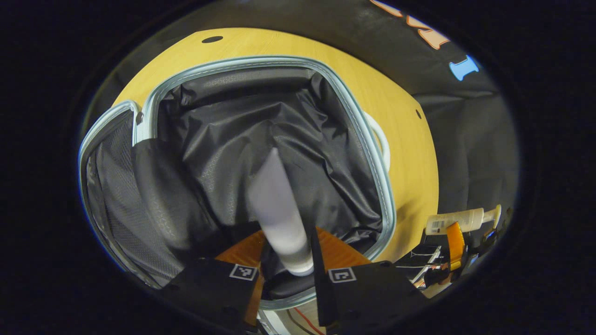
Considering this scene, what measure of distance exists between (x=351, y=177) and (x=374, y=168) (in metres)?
0.036

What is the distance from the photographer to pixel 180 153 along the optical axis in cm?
13.1

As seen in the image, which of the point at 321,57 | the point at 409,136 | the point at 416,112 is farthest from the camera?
the point at 416,112

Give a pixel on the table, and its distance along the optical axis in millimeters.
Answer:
(410,139), 364 millimeters

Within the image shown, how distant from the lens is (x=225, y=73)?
0.116 m

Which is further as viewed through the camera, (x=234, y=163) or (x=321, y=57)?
(x=321, y=57)

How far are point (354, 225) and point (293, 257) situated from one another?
0.138 m

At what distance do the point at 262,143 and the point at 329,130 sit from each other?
98 millimetres

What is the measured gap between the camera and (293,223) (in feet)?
0.334

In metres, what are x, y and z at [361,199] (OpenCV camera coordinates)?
(0.090, 0.048, 0.193)

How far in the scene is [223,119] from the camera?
15.5cm

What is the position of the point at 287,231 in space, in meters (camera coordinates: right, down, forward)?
(-0.007, 0.051, 0.099)

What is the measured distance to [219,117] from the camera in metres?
0.154

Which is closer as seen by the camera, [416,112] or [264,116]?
[264,116]

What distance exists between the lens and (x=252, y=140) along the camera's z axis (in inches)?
6.82

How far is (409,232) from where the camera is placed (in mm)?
319

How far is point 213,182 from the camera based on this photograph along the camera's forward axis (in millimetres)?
148

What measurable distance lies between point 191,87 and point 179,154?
8.7 cm
